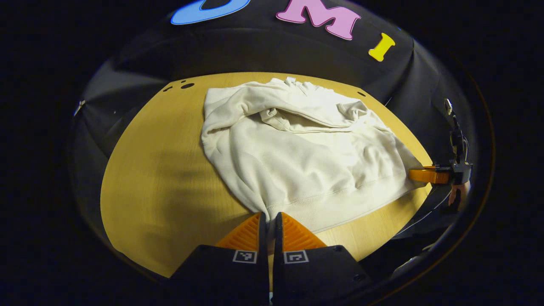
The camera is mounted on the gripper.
<question>Farther one, the point at 222,143 or the point at 276,72?</question>
<answer>From the camera's viewpoint, the farther of the point at 222,143 and the point at 276,72 is the point at 276,72.</answer>
<question>Which of the point at 293,243 and the point at 170,230 is at the front, depth-wise?</question>
<answer>In the depth comparison of the point at 293,243 and the point at 170,230, the closer one is the point at 293,243.</answer>
<question>In this picture, how far from the camera is the point at 318,223?</question>
<answer>The depth of the point at 318,223 is 14.3 centimetres.</answer>
<question>How far into the scene is the point at 331,193, counting from the camera?</question>
<answer>Looking through the camera, the point at 331,193 is about 16.7 centimetres away.</answer>
